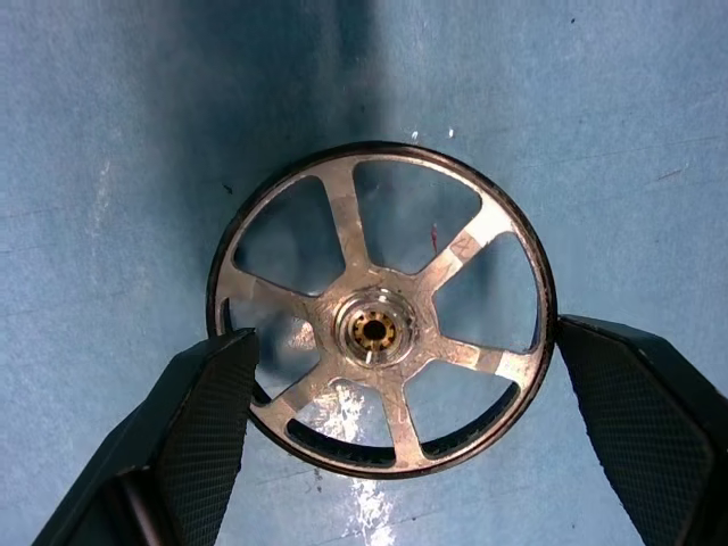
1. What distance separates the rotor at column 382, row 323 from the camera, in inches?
Around 4.0 inches.
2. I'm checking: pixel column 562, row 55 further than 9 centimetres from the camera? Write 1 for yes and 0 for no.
1
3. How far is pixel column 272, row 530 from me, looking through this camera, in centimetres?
It's 15.9 centimetres away.
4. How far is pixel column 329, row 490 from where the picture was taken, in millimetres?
Looks like 156 millimetres.
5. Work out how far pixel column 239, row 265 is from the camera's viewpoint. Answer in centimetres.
Somewhere near 12.1 centimetres.
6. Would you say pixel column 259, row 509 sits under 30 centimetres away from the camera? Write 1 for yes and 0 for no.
1
